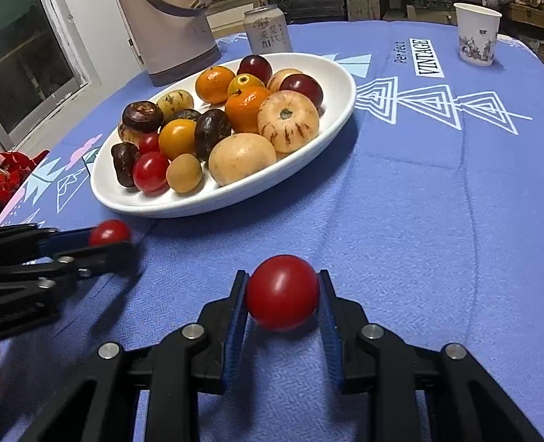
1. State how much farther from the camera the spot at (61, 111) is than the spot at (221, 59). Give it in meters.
0.54
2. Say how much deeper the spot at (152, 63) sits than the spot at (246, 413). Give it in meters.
0.34
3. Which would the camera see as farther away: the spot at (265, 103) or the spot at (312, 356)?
spot at (265, 103)
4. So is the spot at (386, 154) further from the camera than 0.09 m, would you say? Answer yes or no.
yes
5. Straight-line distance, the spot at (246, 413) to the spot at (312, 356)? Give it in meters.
0.04
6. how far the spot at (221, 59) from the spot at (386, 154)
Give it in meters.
0.43
